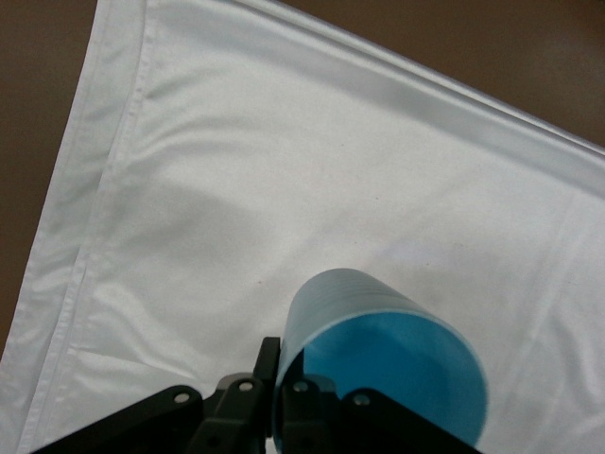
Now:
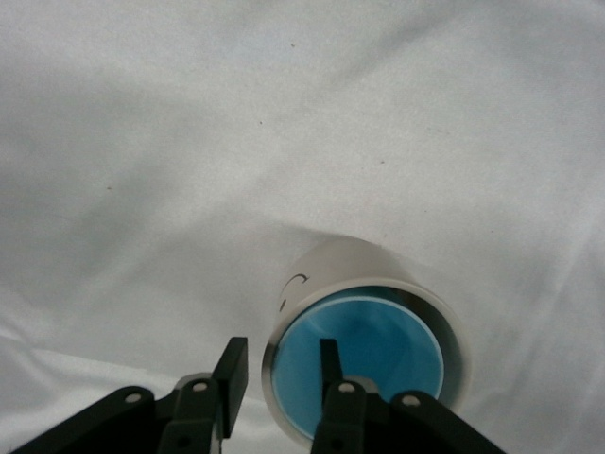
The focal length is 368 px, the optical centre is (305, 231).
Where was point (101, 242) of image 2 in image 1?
[252, 315]
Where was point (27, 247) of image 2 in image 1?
[204, 319]
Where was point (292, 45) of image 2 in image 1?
[376, 200]
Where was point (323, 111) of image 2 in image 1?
[393, 236]
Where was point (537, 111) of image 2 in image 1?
[518, 234]
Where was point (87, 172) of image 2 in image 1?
[247, 273]
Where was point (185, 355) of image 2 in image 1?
hidden
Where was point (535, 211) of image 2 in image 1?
[518, 291]
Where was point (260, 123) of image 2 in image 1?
[355, 243]
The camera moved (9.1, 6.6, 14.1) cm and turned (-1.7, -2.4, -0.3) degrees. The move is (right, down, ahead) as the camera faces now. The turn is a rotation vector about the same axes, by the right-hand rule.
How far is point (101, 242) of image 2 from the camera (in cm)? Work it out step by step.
Match in image 1: (252, 315)
Lens distortion: small
With the camera's turn undone = (252, 315) rotated by (1.7, 2.4, 0.3) degrees = (268, 303)
Parallax in x = 268 - 101 = 167 px
Pixels from centre = 268 - 305 = -37 px
Depth = (focal length * move right - pixels from centre * move ahead) / parallax = (368 * 9.1 - (-37) * 14.1) / 167 = (3348.8 - (-521.7)) / 167 = 3870.5 / 167 = 23.2 cm
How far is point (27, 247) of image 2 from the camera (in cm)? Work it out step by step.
Match in image 1: (204, 319)
Lens distortion: small
With the camera's turn undone = (204, 319) rotated by (1.7, 2.4, 0.3) degrees = (221, 306)
Parallax in x = 221 - 27 = 194 px
Pixels from centre = 221 - 305 = -84 px
Depth = (focal length * move right - pixels from centre * move ahead) / parallax = (368 * 9.1 - (-84) * 14.1) / 194 = (3348.8 - (-1184.4)) / 194 = 4533.2 / 194 = 23.4 cm
